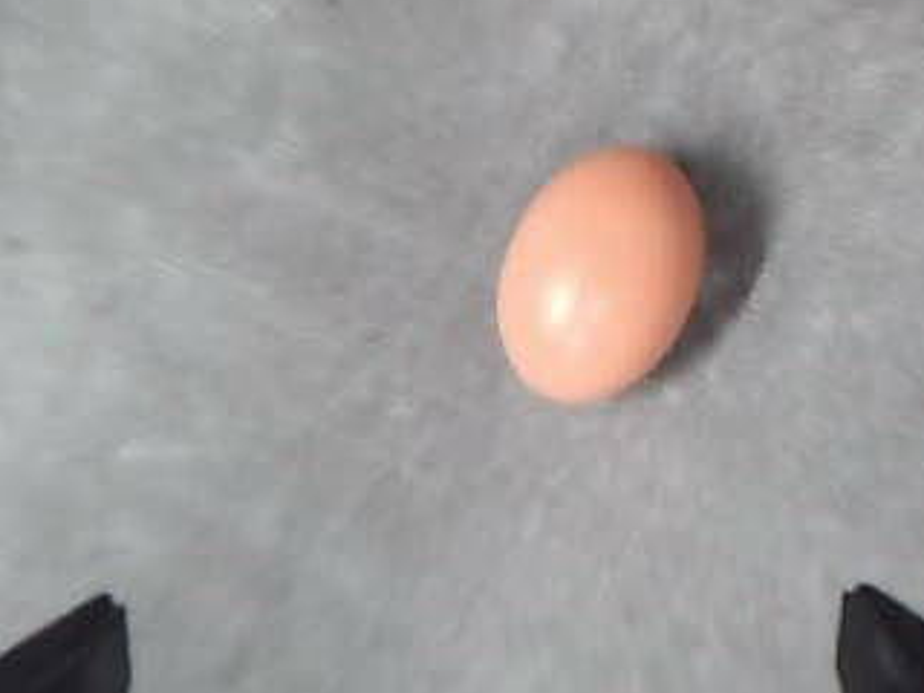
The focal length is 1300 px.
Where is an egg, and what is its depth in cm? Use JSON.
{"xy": [604, 258], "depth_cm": 27.9}
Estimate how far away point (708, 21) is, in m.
0.323
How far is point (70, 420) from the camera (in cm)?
36.9
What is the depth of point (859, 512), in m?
0.278
